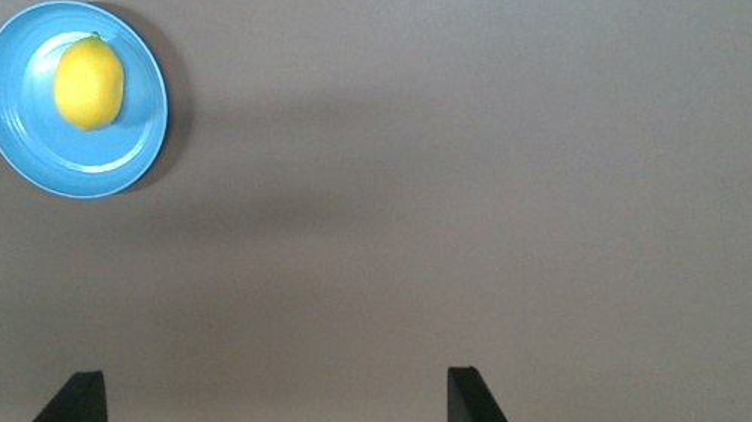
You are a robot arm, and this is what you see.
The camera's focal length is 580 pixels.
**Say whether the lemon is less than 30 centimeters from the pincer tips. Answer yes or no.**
no

